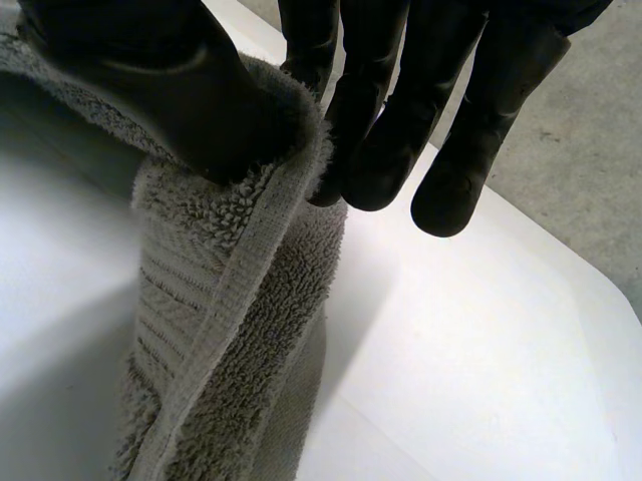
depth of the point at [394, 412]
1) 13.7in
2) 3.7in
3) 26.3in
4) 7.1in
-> 4
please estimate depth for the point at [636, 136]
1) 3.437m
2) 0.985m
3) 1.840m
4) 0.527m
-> 4
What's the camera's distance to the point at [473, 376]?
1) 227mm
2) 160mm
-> 1
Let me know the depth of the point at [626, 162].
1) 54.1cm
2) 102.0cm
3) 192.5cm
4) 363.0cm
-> 1
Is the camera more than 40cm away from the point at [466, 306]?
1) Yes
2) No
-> 2
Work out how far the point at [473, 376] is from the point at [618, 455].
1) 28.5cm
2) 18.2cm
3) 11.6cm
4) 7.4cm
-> 3
